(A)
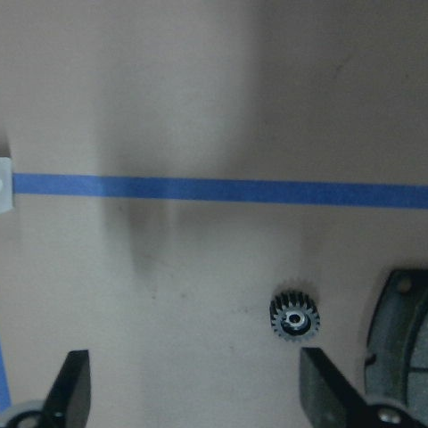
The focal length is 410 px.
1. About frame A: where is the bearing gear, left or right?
right
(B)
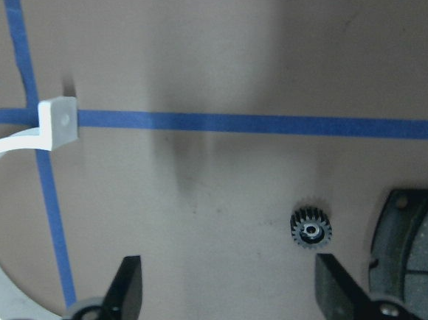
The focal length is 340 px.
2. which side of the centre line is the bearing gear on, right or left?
right
